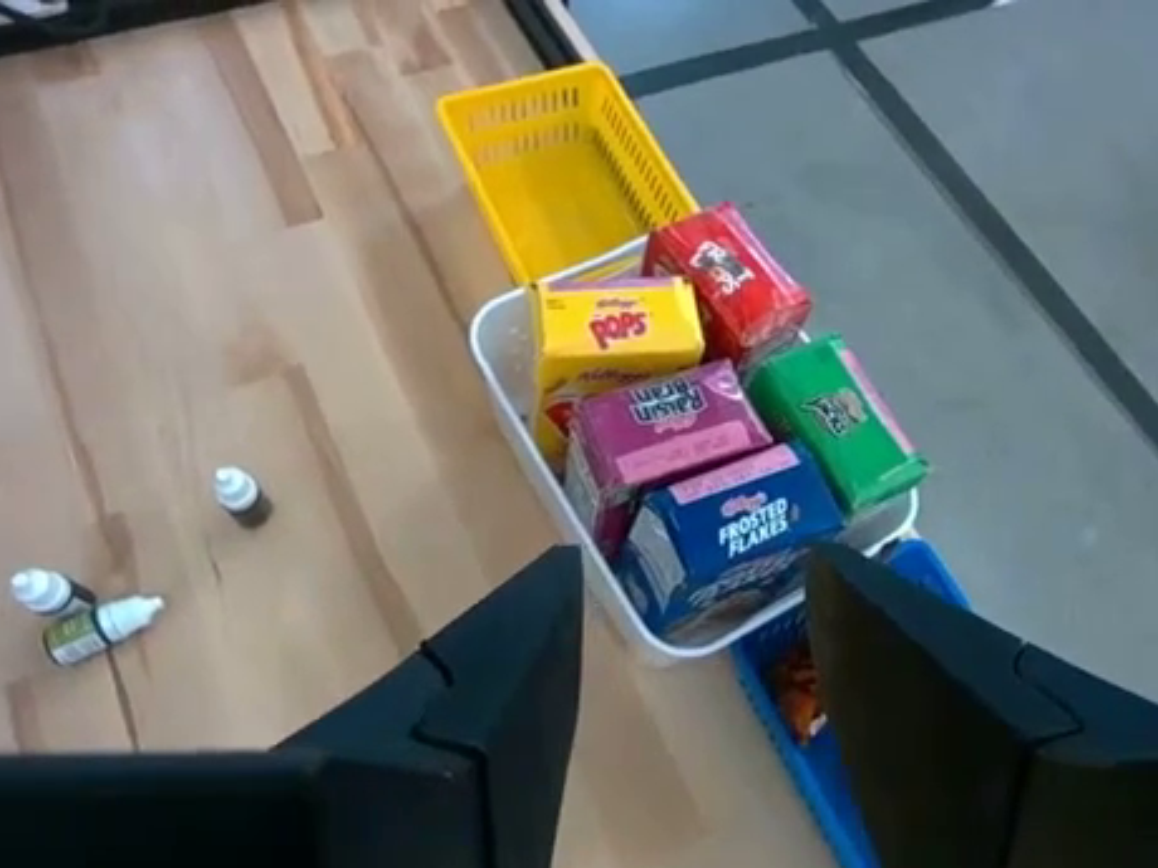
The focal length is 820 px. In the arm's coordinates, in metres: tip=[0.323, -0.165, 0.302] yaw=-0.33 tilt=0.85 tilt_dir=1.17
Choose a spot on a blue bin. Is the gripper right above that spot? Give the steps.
Blue bin: at (842, 730)
Spot straight below the gripper: (606, 796)
Gap right in the picture ≈ 0.012 m
Gap up in the picture ≈ -0.020 m (measured parallel to the ground, though from here the point appears above the landing spot)
Picture right, in the arm's axes = (cos(yaw), sin(yaw)) = (cos(-0.33), sin(-0.33)) = (0.946, -0.324)
Picture up, in the arm's axes = (-sin(yaw), cos(yaw)) = (0.324, 0.946)
Move = gap right * picture right + gap up * picture up = 0.012 * (0.946, -0.324) + (-0.020) * (0.324, 0.946) = (0.005, -0.023) m
Goal = tip + move = (0.323, -0.165) + (0.005, -0.023) = (0.328, -0.188) m
Distance to move = sqrt(0.005^2 + (-0.023)^2) = 0.024 m
Lined up (within 0.02 m)? 0.024 >= 0.02, so no
